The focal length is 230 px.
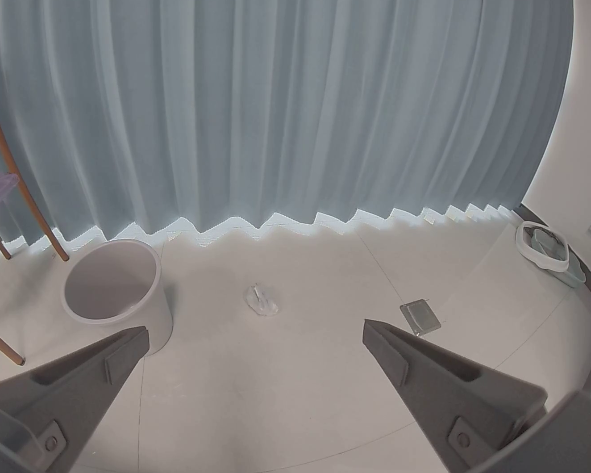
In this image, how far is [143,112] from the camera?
0.500 meters

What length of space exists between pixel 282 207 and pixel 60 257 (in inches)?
35.48

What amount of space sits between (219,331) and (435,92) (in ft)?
3.364

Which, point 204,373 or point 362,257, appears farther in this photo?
point 362,257

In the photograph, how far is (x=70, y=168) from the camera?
53.5 centimetres

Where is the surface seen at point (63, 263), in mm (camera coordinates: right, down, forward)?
(-823, 119, 576)

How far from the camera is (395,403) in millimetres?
472

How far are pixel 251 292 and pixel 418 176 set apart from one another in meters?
0.808

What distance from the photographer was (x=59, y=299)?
482 mm

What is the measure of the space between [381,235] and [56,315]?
46.79 inches

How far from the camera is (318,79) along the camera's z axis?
1.894 ft

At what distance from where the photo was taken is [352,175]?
827mm

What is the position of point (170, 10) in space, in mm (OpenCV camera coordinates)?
(-295, -575, 365)

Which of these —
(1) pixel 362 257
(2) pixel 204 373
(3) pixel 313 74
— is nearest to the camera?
(2) pixel 204 373

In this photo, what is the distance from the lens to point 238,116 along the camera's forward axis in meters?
0.627

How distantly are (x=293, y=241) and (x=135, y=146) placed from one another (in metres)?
0.623

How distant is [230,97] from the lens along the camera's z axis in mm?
584

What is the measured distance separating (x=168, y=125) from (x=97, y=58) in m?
0.303

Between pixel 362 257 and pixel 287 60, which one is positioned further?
pixel 362 257

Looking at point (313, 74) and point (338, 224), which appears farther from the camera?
point (338, 224)

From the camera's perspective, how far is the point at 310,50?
0.531 meters

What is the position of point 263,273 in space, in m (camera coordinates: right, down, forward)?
(-0.100, 0.118, 0.732)

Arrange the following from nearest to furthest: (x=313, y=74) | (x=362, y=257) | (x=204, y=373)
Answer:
(x=204, y=373), (x=313, y=74), (x=362, y=257)
